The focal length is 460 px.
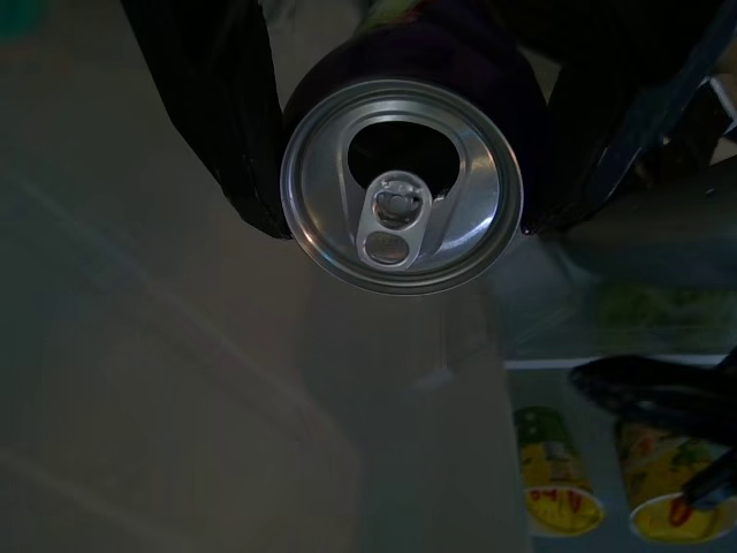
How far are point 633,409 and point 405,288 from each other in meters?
0.18

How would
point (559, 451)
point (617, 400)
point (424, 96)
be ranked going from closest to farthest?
1. point (424, 96)
2. point (617, 400)
3. point (559, 451)

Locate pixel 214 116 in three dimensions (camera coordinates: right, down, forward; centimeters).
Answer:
(-2.4, -2.6, 7.0)

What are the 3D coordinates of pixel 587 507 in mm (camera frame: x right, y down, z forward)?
(220, 225, 451)

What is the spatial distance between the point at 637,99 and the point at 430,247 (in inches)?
1.86

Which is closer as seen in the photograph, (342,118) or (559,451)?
(342,118)

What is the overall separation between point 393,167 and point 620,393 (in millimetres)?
195

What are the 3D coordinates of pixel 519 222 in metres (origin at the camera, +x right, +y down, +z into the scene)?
(0.033, -0.013, 0.098)

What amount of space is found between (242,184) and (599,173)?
2.42 inches

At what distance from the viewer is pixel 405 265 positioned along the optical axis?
0.10 metres

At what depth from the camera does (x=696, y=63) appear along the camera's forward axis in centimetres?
6.1

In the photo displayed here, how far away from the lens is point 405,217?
0.09 m

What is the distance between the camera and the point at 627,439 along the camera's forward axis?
1.585 feet

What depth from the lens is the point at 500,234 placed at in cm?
9.5

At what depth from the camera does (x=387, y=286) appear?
105 millimetres

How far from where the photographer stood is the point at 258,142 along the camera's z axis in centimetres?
7.8

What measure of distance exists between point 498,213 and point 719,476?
22.3 cm

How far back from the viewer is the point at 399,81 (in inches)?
2.98

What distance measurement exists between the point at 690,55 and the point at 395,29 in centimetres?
4.7

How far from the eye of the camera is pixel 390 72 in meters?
0.08

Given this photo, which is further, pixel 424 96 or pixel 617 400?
pixel 617 400

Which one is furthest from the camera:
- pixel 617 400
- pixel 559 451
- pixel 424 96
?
pixel 559 451
